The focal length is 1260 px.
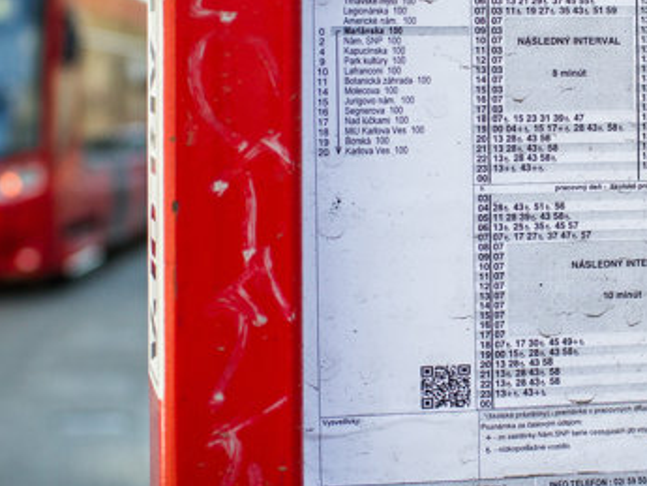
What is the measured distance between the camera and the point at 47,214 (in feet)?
35.8

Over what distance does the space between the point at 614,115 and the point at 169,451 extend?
783 millimetres

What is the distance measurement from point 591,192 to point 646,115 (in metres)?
0.14

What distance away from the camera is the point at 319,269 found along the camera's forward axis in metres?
1.77

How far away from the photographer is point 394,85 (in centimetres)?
176

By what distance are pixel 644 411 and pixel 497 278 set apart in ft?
0.97

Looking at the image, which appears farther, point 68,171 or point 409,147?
point 68,171

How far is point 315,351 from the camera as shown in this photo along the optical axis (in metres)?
1.78

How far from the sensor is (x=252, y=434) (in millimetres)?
1681

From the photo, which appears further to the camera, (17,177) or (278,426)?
(17,177)

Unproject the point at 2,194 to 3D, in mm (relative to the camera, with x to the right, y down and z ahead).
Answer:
(-2705, -411, 10558)

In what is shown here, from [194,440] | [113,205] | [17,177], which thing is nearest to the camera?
[194,440]

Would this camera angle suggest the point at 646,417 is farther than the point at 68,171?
No

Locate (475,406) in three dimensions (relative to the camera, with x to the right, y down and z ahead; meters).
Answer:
(0.22, 0.23, 1.82)

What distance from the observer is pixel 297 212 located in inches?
65.8

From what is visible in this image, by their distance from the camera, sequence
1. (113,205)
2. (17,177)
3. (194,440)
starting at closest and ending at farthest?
(194,440) < (17,177) < (113,205)

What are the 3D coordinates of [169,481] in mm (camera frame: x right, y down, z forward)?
(-204, 316, 1681)

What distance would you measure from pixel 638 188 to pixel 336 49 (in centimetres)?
48

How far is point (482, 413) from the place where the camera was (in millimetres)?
1823

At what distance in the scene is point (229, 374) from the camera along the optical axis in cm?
167

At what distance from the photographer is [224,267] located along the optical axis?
165 cm

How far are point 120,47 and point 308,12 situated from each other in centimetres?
1240

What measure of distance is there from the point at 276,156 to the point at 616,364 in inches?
23.5
